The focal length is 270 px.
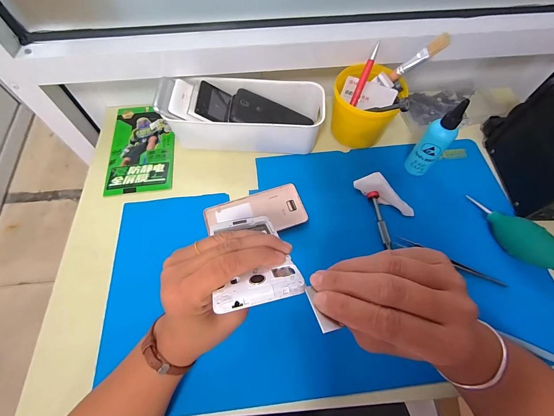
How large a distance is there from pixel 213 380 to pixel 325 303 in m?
0.236

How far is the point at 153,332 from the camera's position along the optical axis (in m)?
0.254

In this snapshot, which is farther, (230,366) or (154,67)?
(154,67)

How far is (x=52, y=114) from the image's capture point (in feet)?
1.539

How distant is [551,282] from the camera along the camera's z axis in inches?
14.22

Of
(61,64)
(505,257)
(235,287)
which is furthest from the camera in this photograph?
(61,64)

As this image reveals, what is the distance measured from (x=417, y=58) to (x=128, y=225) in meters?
0.489

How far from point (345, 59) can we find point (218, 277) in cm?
46.1

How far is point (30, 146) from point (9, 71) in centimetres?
122.0

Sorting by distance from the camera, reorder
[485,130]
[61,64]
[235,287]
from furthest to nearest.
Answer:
[485,130]
[61,64]
[235,287]

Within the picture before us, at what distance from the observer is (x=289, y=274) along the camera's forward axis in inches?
8.24

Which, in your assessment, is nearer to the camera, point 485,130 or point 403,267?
point 403,267

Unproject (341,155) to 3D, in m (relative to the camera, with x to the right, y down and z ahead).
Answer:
(0.111, -0.092, 0.468)

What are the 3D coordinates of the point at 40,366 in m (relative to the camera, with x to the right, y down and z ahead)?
(-0.285, 0.191, 0.324)

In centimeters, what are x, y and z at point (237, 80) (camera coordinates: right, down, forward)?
(-6.5, -20.9, 44.4)

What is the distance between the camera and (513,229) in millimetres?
373

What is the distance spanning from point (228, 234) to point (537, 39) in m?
0.630

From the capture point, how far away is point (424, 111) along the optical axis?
1.642ft

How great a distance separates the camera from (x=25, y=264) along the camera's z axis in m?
1.182

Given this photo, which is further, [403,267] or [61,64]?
[61,64]

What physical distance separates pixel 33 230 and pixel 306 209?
1.402 m

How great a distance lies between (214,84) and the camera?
0.439 metres

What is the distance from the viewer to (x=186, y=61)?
487 millimetres
